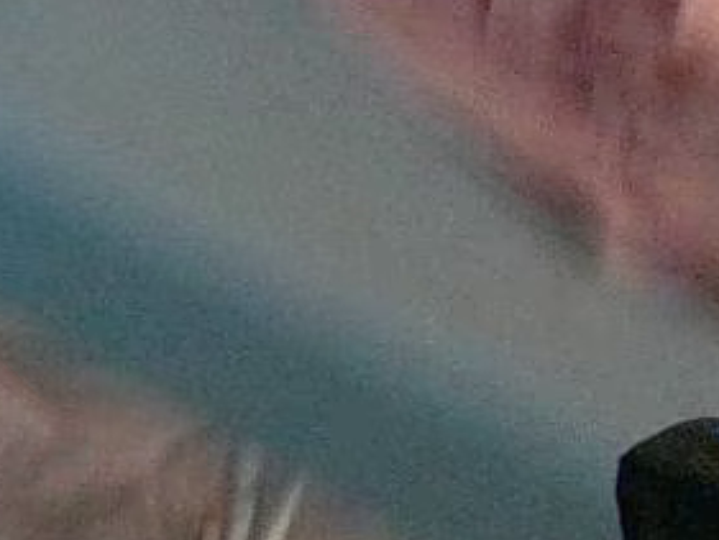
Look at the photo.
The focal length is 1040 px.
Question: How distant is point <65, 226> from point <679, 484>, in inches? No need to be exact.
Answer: I get 5in.

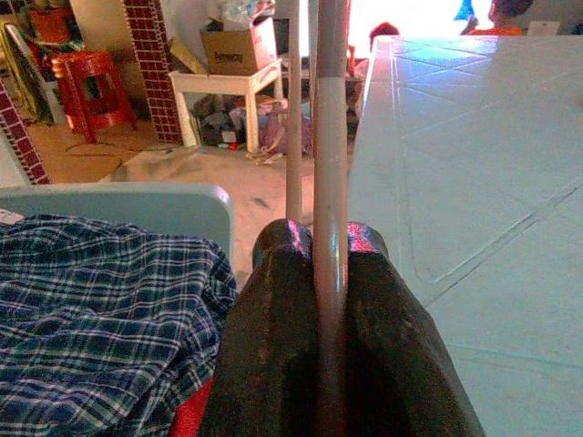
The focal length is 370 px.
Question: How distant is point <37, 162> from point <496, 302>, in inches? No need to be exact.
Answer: I get 58in.

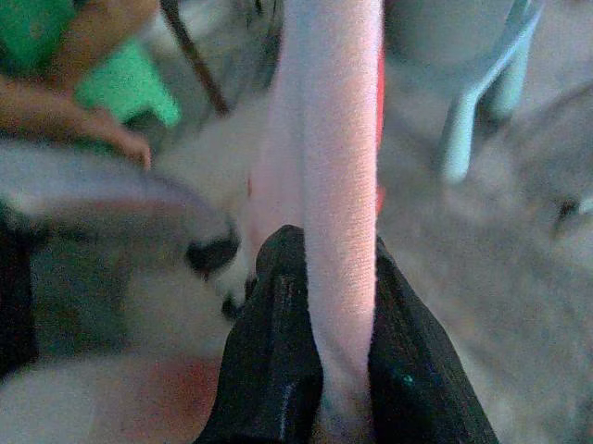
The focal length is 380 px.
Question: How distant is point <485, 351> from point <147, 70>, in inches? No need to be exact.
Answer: I get 43in.

